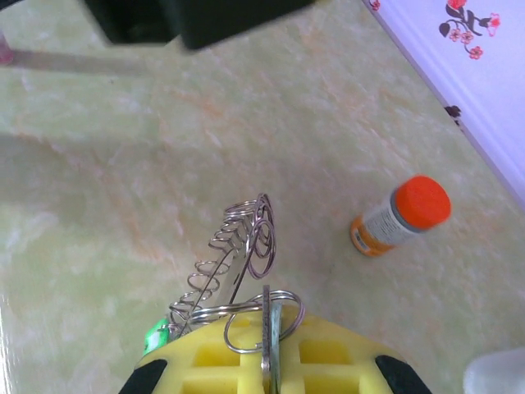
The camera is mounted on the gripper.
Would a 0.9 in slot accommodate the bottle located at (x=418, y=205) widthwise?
no
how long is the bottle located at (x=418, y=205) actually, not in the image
About 4.4 in.
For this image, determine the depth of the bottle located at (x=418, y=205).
It's roughly 11.7 in from the lens.
